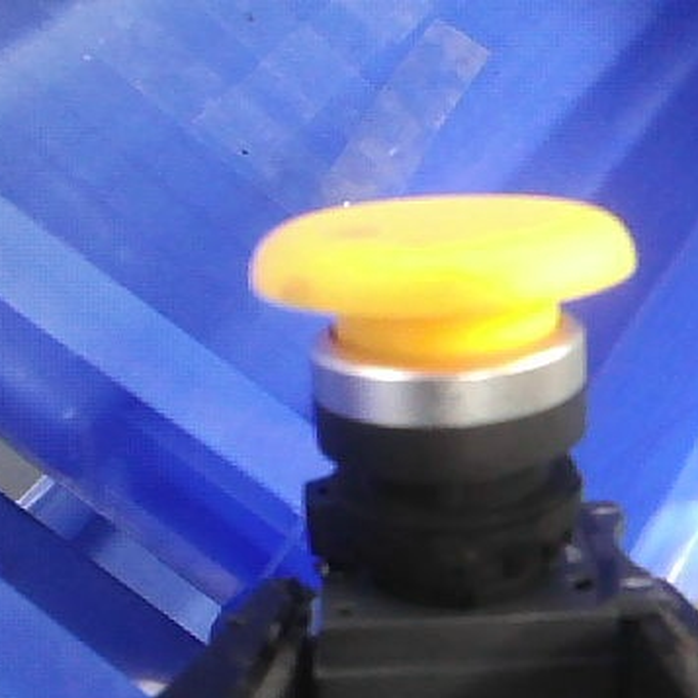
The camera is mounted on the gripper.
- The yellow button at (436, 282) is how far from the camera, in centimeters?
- 8.9cm.
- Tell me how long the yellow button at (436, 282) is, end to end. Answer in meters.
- 0.037m.
